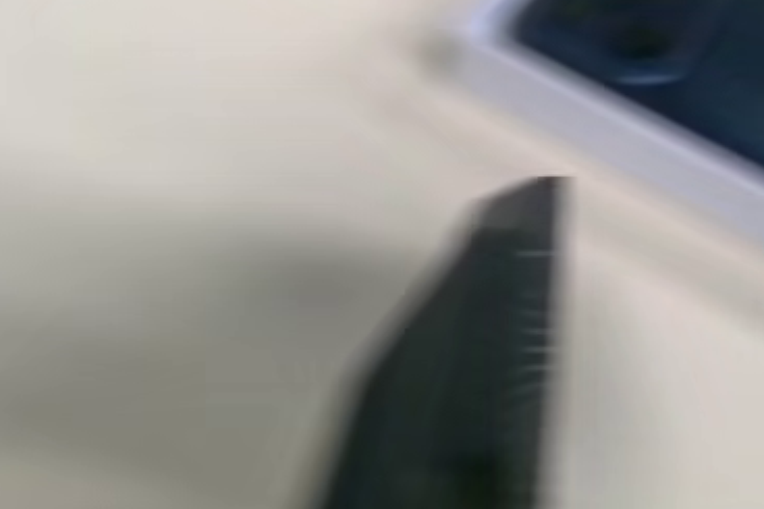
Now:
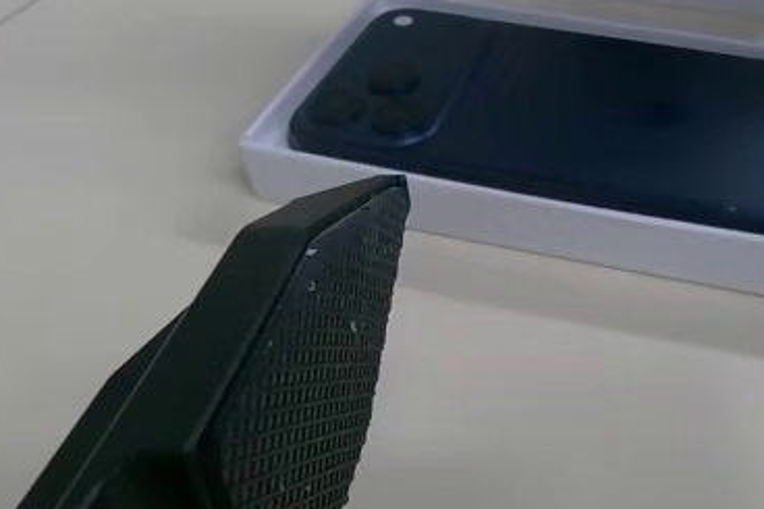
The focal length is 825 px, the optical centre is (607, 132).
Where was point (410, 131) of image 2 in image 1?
[645, 69]
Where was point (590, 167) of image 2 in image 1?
out of view
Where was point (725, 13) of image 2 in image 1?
out of view
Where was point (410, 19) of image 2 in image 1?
out of view
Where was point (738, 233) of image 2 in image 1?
out of view
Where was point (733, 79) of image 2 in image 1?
out of view
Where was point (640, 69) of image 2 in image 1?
out of view
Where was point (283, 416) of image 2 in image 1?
on the gripper
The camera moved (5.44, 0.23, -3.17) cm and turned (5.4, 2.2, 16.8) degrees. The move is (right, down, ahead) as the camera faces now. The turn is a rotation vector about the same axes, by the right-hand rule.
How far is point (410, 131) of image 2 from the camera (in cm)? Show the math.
Same point in image 1: (645, 69)
Lens distortion: small
Corrected for the turn = (645, 69) rotated by (-5.4, -2.2, -16.8) degrees = (605, 142)
Disparity in x = 605 − 410 = 195 px
Pixels from centre = 605 − 607 = -2 px
Depth = (focal length × move right − pixels from centre × move ahead) ÷ disparity = (825 × 5.44 − (-2) × (-3.17)) ÷ 195 = (4488 − 6.34) ÷ 195 = 4481.66 ÷ 195 = 23.0 cm
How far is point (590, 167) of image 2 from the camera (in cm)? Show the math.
Same point in image 1: out of view, so can't triangulate
Depth ≈ 21.8 cm
